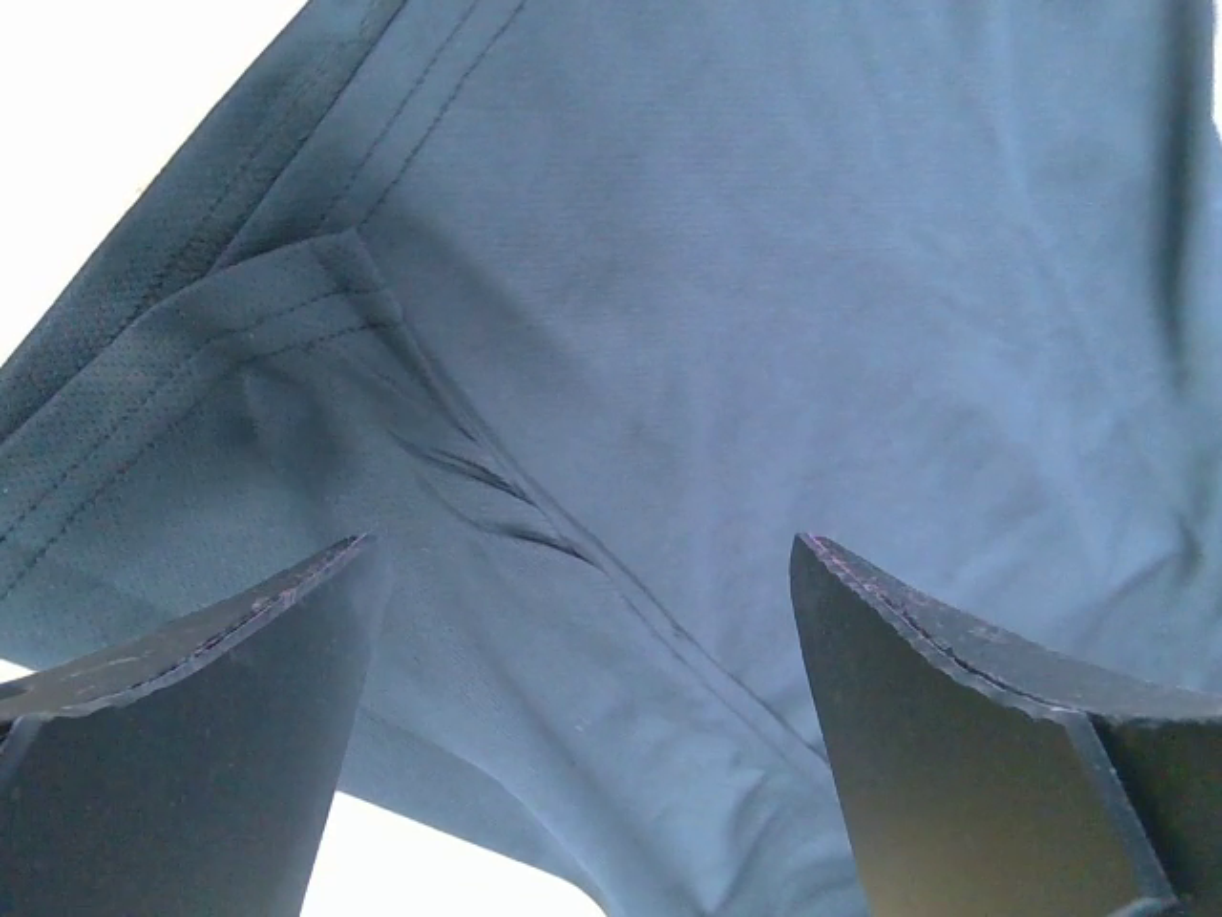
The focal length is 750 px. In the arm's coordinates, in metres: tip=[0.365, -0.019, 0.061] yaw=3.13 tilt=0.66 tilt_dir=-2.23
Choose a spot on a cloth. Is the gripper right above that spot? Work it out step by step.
Cloth: at (583, 300)
Going straight down, the gripper lands at: (512, 469)
Offset right in the image ≈ 0.020 m
Offset up in the image ≈ 0.041 m
Image right, in the arm's axes = (cos(yaw), sin(yaw)) = (cos(3.13), sin(3.13)) = (-1.000, 0.012)
Image up, in the arm's axes = (-sin(yaw), cos(yaw)) = (-0.012, -1.000)
Move = offset right × image right + offset up × image up = 0.020 × (-1.000, 0.012) + 0.041 × (-0.012, -1.000) = (-0.020, -0.041) m
Goal = tip + move = (0.365, -0.019) + (-0.020, -0.041) = (0.345, -0.060) m
Length of the move = √((-0.020)² + (-0.041)²) = 0.046 m
Lined up (within 0.02 m)? 0.046 ≥ 0.02, so no
